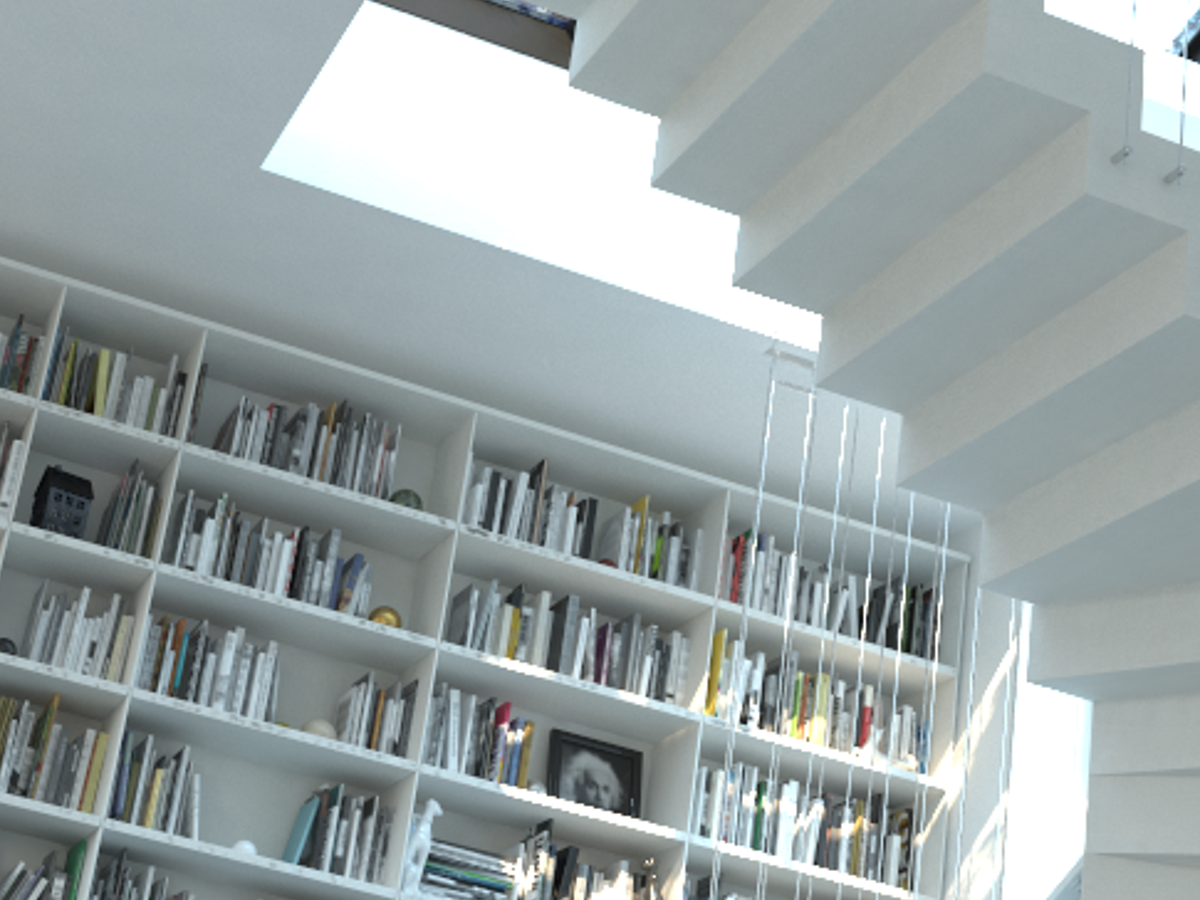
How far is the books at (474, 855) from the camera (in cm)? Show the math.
Opposite edges: (429, 854), (511, 859)
Actual size ≈ 23.7 cm
Apparent size = √((511 - 429)² + (859 - 854)²) = 82 px
Focal length ≈ 2190 px
Distance from the camera = focal length × actual size / apparent size = 2190 × 23.7 / 82 = 633.0 cm
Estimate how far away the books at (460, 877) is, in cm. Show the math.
Opposite edges: (425, 871), (510, 887)
Actual size ≈ 24.6 cm
Apparent size = √((510 - 425)² + (887 - 871)²) = 86 px
Distance from the camera = focal length × actual size / apparent size = 2190 × 24.6 / 86 = 626.4 cm
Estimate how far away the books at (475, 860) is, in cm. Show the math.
Opposite edges: (427, 859), (514, 865)
Actual size ≈ 25.1 cm
Apparent size = √((514 - 427)² + (865 - 859)²) = 87 px
Distance from the camera = focal length × actual size / apparent size = 2190 × 25.1 / 87 = 631.8 cm
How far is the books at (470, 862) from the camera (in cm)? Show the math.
Opposite edges: (427, 859), (515, 866)
Actual size ≈ 25.2 cm
Apparent size = √((515 - 427)² + (866 - 859)²) = 88 px
Distance from the camera = focal length × actual size / apparent size = 2190 × 25.2 / 88 = 627.1 cm
